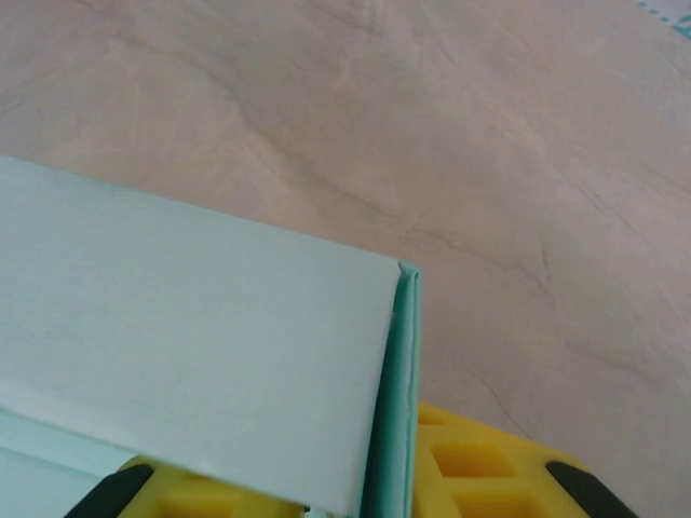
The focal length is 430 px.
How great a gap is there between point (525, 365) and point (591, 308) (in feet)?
0.155

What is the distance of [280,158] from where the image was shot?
0.722 feet

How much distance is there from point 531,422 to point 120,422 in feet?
0.510

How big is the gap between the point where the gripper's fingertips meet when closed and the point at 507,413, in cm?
9.9

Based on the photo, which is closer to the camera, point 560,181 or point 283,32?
point 560,181

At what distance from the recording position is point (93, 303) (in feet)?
0.208

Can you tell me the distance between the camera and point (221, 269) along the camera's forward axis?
68mm

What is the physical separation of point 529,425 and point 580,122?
19.6 centimetres

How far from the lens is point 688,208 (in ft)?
0.766

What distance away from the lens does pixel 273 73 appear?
254 millimetres

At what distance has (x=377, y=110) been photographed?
0.810 ft

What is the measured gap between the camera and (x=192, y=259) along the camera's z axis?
0.223 feet

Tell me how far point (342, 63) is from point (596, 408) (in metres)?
0.232

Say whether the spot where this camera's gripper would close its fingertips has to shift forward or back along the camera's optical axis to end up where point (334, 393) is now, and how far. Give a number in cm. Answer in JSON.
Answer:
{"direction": "back", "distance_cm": 3.4}

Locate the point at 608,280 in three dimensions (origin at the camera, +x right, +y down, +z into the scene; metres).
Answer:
(0.129, 0.009, 0.203)

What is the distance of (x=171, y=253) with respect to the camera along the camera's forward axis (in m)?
0.068

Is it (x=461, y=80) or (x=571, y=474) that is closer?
(x=571, y=474)

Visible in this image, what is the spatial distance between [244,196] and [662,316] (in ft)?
0.669

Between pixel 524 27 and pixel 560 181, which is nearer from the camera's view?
pixel 560 181

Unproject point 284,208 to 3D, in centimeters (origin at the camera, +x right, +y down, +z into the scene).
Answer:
(-2.7, -2.5, 20.3)

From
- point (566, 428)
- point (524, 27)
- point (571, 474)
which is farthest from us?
point (524, 27)

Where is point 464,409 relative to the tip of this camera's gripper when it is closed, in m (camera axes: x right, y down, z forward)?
(0.047, 0.023, 0.071)

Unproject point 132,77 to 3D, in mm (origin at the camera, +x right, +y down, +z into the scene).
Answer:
(-119, -105, 240)

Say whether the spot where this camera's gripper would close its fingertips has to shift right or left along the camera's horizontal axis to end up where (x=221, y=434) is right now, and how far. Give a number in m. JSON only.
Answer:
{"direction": "left", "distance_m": 0.018}

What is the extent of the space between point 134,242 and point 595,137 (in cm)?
27.6

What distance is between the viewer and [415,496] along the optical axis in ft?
0.188

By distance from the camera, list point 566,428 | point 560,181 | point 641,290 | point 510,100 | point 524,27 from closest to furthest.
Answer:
point 566,428 → point 641,290 → point 560,181 → point 510,100 → point 524,27
